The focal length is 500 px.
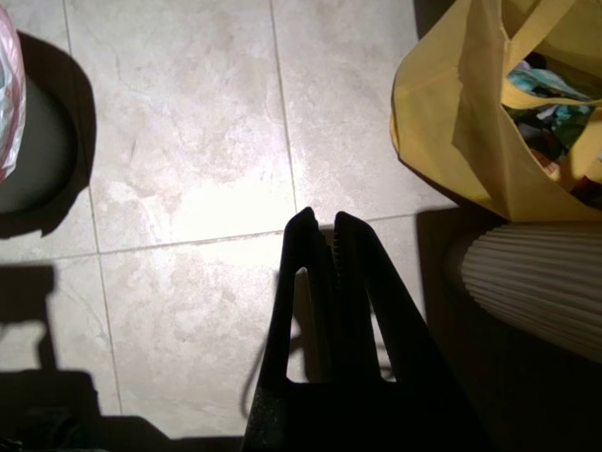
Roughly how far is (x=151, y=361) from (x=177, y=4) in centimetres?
53.6

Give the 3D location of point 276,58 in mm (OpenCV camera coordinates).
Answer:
(-38, -249, 755)

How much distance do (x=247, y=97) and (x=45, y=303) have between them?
435 mm

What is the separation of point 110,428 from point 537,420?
0.66 metres

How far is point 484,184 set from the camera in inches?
24.48

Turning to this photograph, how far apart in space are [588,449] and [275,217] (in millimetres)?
608

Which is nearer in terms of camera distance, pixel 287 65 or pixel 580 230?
pixel 580 230

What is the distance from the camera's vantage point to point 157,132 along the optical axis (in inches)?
29.46

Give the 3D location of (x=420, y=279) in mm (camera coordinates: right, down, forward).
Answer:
(181, 83, 764)

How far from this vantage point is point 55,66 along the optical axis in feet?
2.43

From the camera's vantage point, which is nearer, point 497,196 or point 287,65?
point 497,196

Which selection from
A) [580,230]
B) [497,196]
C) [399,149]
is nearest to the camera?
[580,230]

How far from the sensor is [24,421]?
649mm

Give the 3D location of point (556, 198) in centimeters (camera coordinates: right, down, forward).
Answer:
(24.1, -2.6, 47.5)

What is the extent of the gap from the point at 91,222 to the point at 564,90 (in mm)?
651

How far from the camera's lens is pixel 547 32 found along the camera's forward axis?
0.52 m

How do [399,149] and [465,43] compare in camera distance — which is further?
[399,149]

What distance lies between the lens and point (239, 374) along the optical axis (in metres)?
0.75

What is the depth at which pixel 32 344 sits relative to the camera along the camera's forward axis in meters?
0.74

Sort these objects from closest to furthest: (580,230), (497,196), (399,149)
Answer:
(580,230)
(497,196)
(399,149)

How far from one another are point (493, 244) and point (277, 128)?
0.35m

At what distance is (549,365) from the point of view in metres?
0.77

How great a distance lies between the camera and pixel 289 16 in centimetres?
75.5
